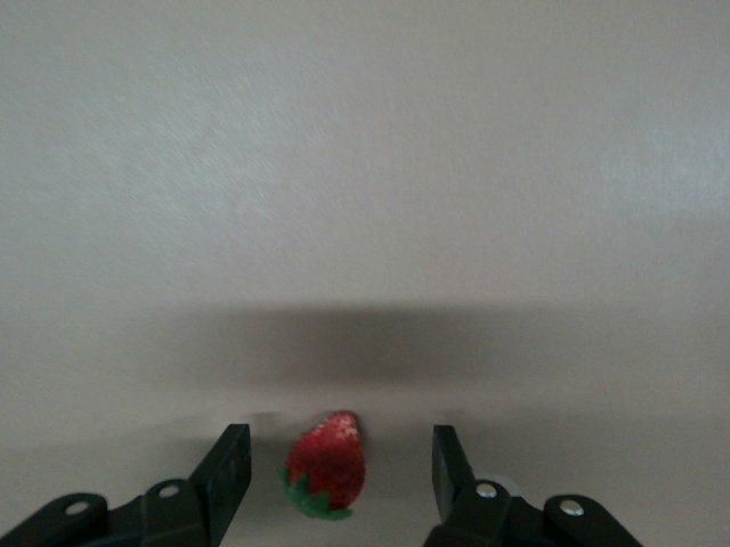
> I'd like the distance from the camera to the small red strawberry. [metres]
0.16 metres
